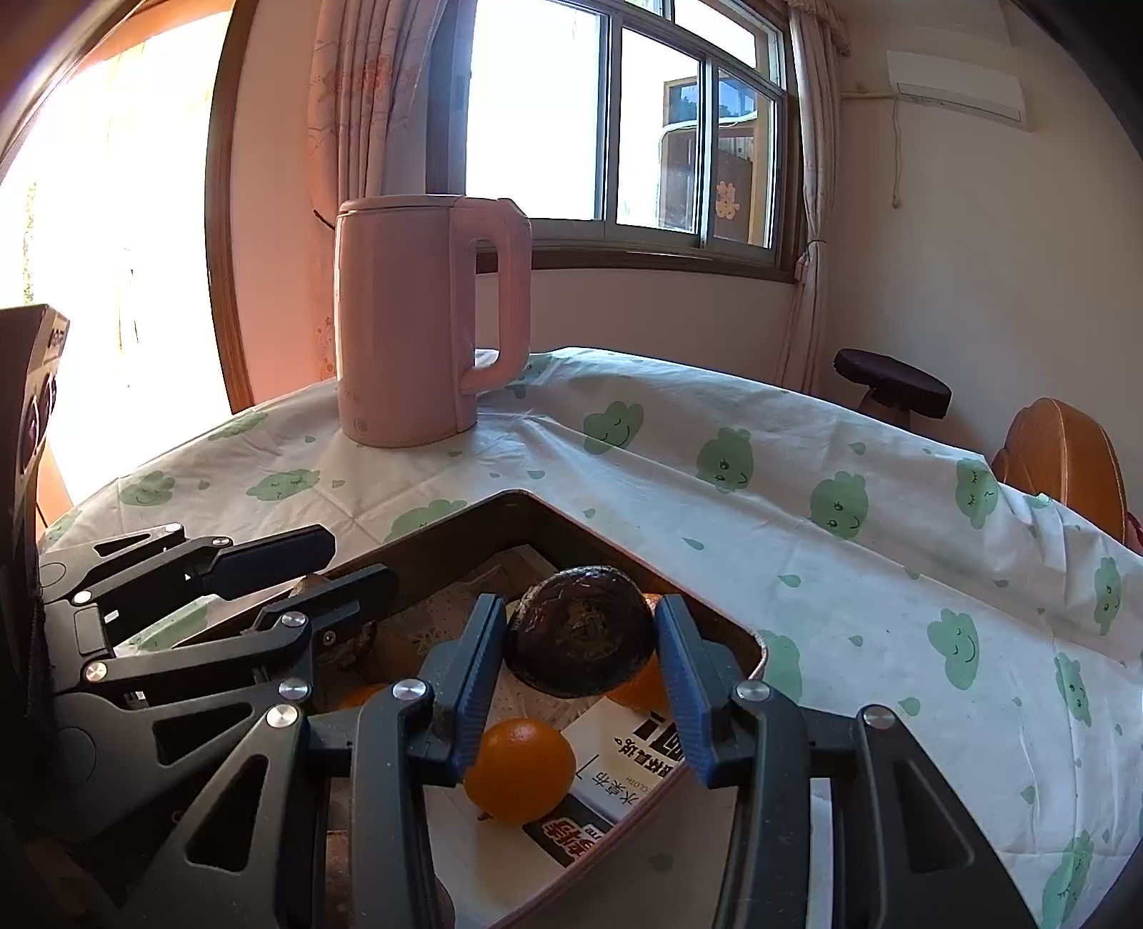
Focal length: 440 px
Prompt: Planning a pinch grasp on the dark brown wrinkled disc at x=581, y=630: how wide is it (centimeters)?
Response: 4.1

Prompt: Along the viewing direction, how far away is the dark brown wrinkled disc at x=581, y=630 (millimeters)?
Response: 112

